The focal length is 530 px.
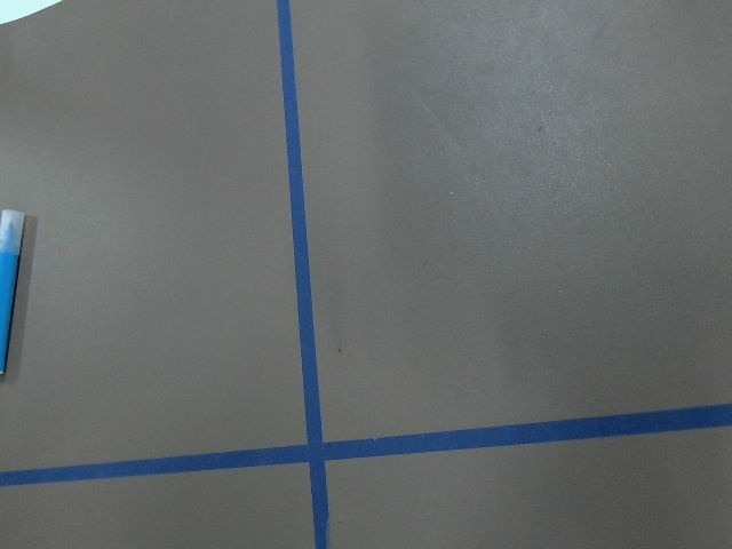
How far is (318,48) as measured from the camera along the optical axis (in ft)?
1.206

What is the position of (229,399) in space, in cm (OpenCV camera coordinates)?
(-8.8, 8.2, 33.8)

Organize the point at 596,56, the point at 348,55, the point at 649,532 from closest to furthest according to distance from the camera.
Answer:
1. the point at 649,532
2. the point at 596,56
3. the point at 348,55

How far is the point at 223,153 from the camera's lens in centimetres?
37.7

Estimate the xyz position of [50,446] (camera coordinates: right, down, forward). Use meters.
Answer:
(-0.228, 0.126, 0.379)

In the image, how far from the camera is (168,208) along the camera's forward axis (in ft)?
1.262

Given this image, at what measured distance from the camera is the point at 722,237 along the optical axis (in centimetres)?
26.4

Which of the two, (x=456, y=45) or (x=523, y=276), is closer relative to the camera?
(x=523, y=276)

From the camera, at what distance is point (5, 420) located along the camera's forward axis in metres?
0.398

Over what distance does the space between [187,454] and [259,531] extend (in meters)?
0.069

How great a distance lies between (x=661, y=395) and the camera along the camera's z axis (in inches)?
10.22

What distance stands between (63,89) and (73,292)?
180 millimetres

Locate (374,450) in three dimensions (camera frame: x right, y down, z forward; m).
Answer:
(0.005, 0.101, 0.301)

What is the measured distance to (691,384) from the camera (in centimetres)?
25.6

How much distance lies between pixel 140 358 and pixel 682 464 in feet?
1.088

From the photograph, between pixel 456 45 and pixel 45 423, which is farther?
pixel 45 423

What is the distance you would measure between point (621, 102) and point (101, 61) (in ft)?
1.309

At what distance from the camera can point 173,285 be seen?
1.215ft

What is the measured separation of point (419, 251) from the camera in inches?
12.40

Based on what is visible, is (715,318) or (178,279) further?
(178,279)

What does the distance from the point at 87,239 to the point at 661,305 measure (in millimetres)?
392

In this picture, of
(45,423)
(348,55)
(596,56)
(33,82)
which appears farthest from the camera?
(33,82)

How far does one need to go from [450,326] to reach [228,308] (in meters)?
0.149
